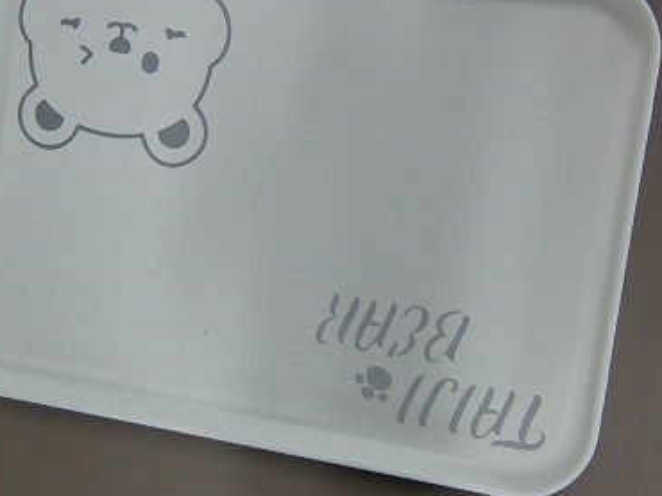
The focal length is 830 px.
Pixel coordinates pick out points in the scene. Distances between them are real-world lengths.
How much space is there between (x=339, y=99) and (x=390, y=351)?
0.114 metres

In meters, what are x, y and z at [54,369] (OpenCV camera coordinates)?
(-0.131, 0.057, 0.395)

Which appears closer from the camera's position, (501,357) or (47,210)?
(501,357)

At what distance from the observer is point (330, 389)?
374 mm

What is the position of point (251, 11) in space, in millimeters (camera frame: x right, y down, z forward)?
(-36, -106, 365)

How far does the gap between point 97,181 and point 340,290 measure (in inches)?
4.91

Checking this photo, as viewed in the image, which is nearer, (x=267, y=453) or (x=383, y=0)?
(x=383, y=0)

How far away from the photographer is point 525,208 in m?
0.352

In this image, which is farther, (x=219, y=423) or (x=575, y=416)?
(x=219, y=423)

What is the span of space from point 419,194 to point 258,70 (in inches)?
3.58

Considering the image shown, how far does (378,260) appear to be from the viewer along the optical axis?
36.5cm

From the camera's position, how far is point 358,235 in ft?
1.201

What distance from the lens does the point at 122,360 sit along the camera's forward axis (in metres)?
0.390

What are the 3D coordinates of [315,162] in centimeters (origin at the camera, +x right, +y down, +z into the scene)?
(-0.7, -3.8, 36.7)

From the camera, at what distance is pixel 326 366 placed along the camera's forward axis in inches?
14.70

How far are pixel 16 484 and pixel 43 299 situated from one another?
0.303ft

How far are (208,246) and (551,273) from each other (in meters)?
0.153

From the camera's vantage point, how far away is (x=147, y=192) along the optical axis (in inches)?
15.02

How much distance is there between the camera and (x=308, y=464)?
38.0 centimetres

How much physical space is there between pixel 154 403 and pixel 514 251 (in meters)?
0.178

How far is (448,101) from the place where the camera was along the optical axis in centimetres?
35.4
